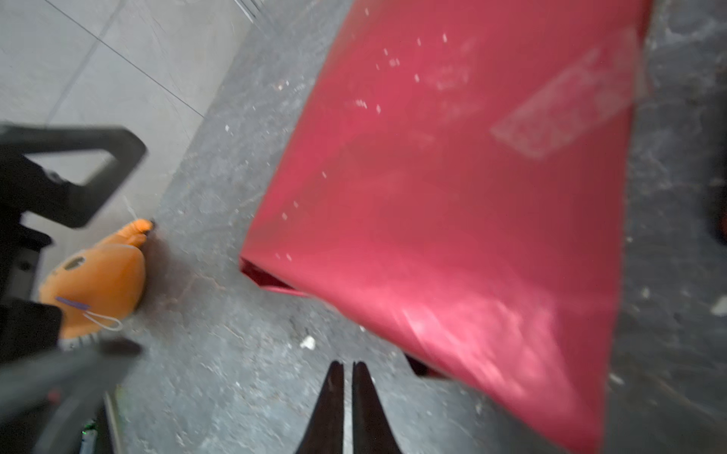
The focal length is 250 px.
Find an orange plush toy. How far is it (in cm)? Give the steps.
Location: (98, 283)
Edge pixels: (88, 249), (126, 316)
Size in the image = √((126 - 88)² + (316 - 249)²) = 77 px
True size ≈ 9.9 cm
Distance from the camera = focal length × true size / size in the image = 250 × 9.9 / 77 = 32.1 cm
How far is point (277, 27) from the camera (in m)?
0.457
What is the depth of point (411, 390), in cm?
13.3
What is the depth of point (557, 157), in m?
0.060
